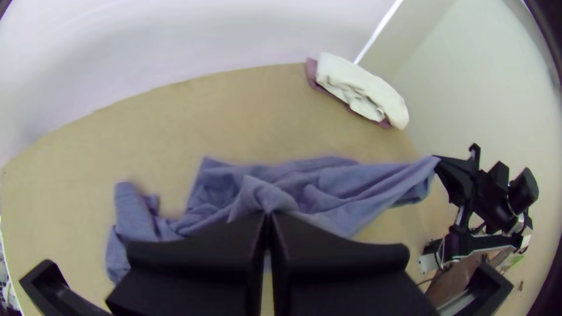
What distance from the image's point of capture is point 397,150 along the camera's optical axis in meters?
0.52

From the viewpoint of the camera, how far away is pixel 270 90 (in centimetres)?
45.9

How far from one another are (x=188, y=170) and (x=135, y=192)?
98mm

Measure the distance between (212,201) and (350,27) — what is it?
809mm

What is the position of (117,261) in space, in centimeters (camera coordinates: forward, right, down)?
(19.4, -20.4, 13.5)

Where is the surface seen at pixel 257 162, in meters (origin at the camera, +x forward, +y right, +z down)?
(0.361, -0.016, 0.002)

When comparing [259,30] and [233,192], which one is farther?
[259,30]

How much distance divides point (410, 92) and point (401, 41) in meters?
0.69

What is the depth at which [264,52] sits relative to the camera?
22.20 inches

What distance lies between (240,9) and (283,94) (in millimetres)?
247

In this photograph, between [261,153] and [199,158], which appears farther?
[261,153]

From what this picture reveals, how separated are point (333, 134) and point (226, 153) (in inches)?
10.07

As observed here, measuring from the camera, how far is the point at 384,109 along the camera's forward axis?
0.48 metres

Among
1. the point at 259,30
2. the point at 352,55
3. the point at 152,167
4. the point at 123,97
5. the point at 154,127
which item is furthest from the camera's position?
the point at 352,55

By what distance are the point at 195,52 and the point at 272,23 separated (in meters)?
0.23

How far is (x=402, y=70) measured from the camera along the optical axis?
1379 millimetres

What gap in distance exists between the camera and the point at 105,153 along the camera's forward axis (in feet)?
0.92

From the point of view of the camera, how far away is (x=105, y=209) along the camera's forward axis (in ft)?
0.79

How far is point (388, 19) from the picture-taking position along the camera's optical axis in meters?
0.65

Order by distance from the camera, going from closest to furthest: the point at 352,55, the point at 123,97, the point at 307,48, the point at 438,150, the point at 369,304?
the point at 369,304 → the point at 123,97 → the point at 307,48 → the point at 352,55 → the point at 438,150

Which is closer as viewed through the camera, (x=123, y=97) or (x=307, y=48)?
(x=123, y=97)

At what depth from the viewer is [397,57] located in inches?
43.43

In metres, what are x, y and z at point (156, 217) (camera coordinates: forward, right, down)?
(0.260, -0.165, 0.083)
